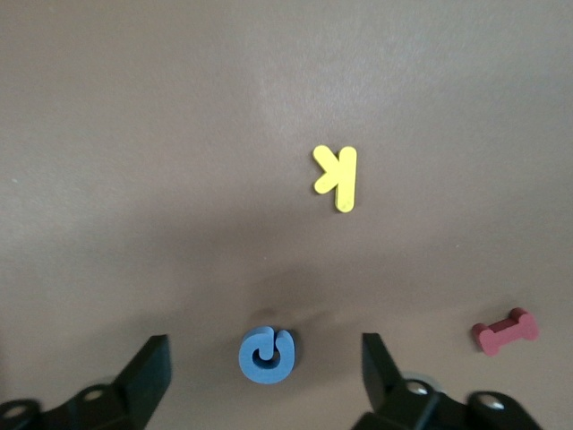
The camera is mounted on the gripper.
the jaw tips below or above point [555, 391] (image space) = above
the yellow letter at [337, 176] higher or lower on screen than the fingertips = higher
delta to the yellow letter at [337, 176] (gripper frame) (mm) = right by 36, then up by 78, then forward by 22
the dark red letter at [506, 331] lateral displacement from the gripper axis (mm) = right by 134
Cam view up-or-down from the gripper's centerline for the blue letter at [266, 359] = down
